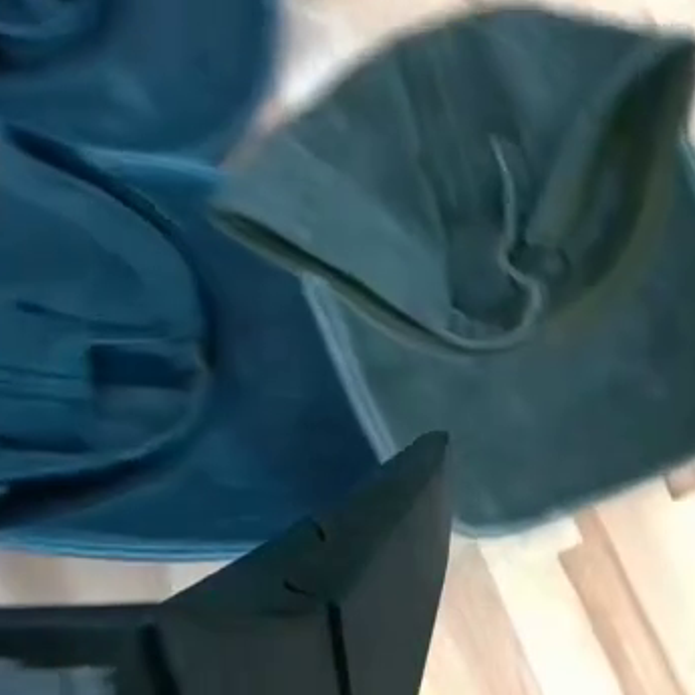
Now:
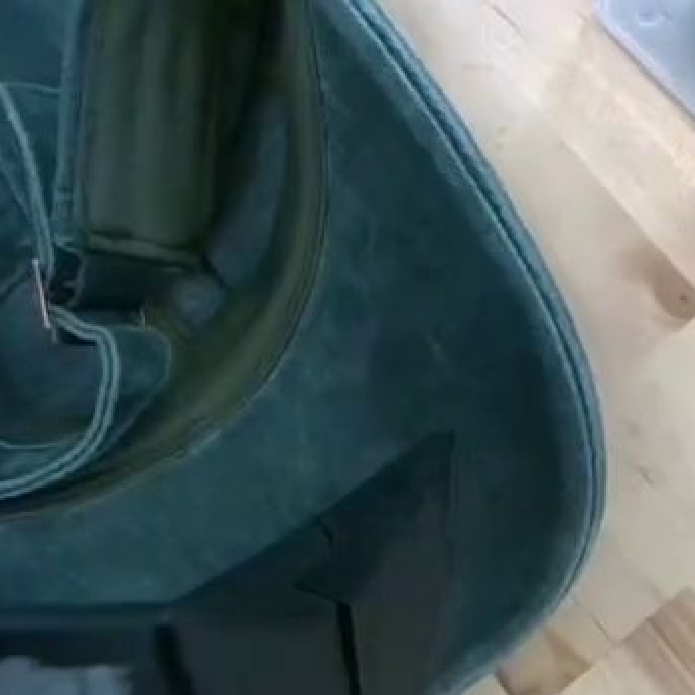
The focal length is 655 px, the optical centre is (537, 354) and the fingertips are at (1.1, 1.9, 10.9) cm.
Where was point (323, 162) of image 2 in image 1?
[659, 218]
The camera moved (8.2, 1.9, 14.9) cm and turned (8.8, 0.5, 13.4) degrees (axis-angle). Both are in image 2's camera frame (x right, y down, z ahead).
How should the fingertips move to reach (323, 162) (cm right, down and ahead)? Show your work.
In image 1: (659, 218)
Lens distortion: small
With the camera's turn undone = (659, 218) rotated by (-8.8, -0.5, -13.4) degrees = (628, 297)
Parallax in x = 628 - 323 = 305 px
Pixels from centre = 628 - 537 = 91 px
Depth = (focal length * move right - pixels from centre * move ahead) / parallax = (655 * 8.2 - 91 * 14.9) / 305 = (5371 - 1355.9) / 305 = 4015.1 / 305 = 13.2 cm
Right of the camera = (x - centre x) * depth / focal length = (323 - 537) * 13.2 / 655 = -4.3 cm
Down from the camera = (y - centre y) * depth / focal length = (162 - 354) * 13.2 / 655 = -3.9 cm
From the fingertips = (right, down, depth) - fingertips = (-4.3, -3.9, 13.2) - (1.1, 1.9, 10.9) = (-5.4, -5.8, 2.3) cm
If I closed now, would that point be between the fingertips? no
